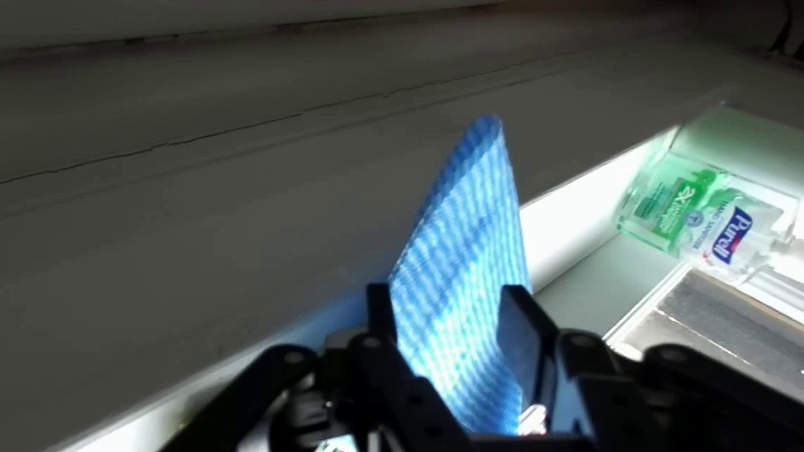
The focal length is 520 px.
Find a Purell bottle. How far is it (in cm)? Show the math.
Location: (710, 217)
Edges: (694, 266), (731, 174)
Size in pixels = sqrt((731 - 694)**2 + (266 - 174)**2) = 99 px
Physical size ~ 7.1 cm
Depth = focal length * physical size / size in pixels = 520 * 7.1 / 99 = 37.3 cm
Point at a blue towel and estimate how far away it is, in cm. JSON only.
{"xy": [461, 256], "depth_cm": 22.6}
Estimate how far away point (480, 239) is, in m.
0.234
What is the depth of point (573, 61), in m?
0.596
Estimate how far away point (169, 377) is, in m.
0.170
